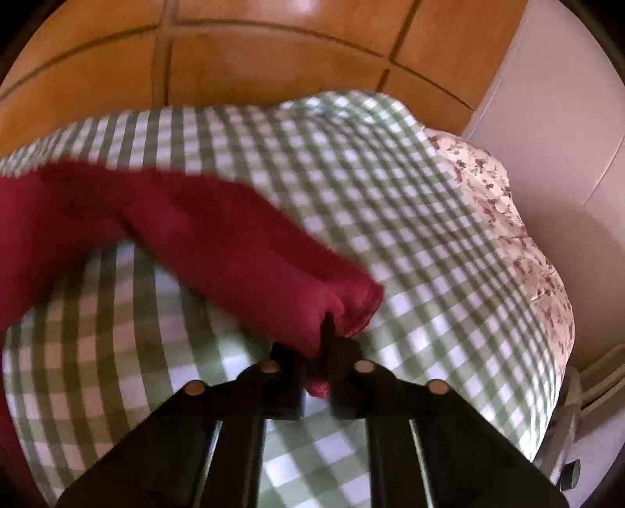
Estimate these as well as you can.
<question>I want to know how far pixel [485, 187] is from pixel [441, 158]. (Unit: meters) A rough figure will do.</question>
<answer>0.11</answer>
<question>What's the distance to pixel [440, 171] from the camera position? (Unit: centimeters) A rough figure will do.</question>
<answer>31</answer>
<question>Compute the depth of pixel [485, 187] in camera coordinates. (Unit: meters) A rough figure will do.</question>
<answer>0.35</answer>
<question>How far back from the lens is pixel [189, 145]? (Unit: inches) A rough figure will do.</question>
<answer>8</answer>
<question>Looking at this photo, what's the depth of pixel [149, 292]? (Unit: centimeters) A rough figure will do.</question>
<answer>12</answer>
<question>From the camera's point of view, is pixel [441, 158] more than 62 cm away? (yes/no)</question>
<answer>no</answer>
